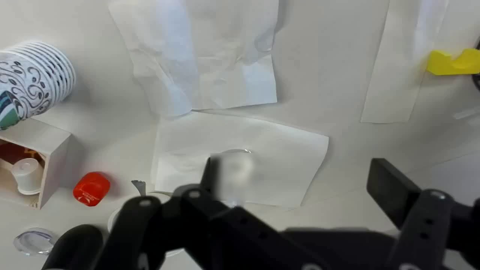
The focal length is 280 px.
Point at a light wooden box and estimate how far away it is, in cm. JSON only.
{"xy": [32, 134], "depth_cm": 42.3}
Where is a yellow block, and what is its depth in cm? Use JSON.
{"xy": [444, 66], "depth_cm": 38.4}
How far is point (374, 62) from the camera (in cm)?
40.8
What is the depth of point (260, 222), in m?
0.091
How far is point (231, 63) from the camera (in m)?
0.396
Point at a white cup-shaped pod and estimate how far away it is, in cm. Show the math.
Pixel: (27, 170)
Edges: (27, 158), (27, 194)
Size in the image = 194 − 158 = 36 px
True size ≈ 6.1 cm
Distance from the camera = focal length × true size / size in the image = 280 × 6.1 / 36 = 47.4 cm
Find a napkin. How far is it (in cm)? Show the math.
Pixel: (199, 42)
Edges: (131, 58), (271, 58)
Size in the image = 271 − 131 = 140 px
True size ≈ 20.0 cm
Distance from the camera = focal length × true size / size in the image = 280 × 20.0 / 140 = 40.0 cm
